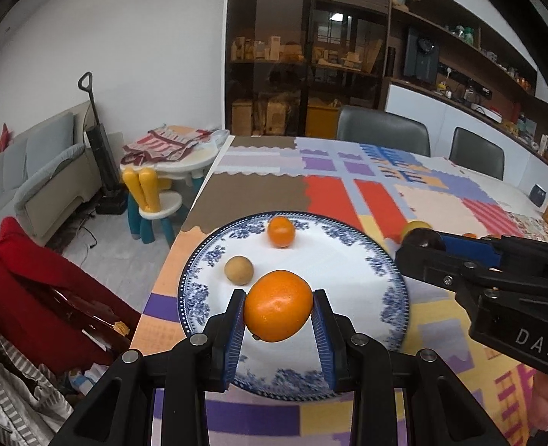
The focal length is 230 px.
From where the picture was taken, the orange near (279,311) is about ninety-seven millimetres away.
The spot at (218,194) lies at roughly three hundred fifty-four millimetres from the camera.
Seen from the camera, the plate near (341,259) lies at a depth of two hundred forty-seven millimetres.
